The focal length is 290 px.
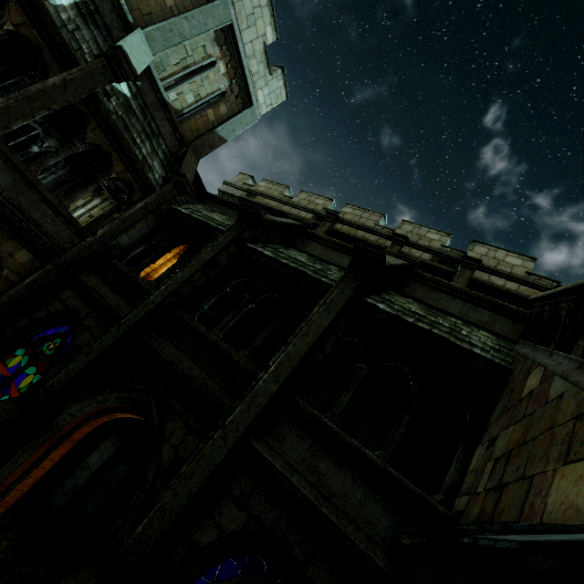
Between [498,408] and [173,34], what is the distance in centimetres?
1240

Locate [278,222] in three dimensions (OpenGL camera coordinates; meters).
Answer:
(-0.38, 1.99, -8.31)

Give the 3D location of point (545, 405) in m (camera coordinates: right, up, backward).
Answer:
(2.34, -1.05, -2.70)

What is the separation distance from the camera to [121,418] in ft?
32.6

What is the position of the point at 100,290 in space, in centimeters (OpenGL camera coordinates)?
(-489, 4, -748)

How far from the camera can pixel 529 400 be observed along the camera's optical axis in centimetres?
319

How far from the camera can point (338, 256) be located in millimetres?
8688

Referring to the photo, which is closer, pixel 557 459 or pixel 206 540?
pixel 557 459

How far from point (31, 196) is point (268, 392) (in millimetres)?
7382

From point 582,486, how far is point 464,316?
18.7 ft

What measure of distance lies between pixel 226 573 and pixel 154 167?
12.3 meters

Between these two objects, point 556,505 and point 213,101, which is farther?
point 213,101

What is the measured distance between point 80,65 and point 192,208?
4308mm

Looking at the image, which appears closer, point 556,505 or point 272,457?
point 556,505

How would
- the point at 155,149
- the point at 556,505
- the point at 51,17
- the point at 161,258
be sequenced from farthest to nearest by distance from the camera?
the point at 161,258 > the point at 155,149 > the point at 51,17 > the point at 556,505

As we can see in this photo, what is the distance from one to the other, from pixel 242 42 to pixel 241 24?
49 cm

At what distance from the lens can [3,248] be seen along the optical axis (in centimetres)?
699

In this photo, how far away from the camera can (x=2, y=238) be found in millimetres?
6902

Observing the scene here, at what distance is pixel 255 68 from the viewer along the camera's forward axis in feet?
37.3

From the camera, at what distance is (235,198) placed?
1747cm

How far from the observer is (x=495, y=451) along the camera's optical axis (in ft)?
11.3

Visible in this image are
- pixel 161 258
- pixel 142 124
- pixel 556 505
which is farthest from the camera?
pixel 161 258

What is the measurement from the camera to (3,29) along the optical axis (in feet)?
18.9
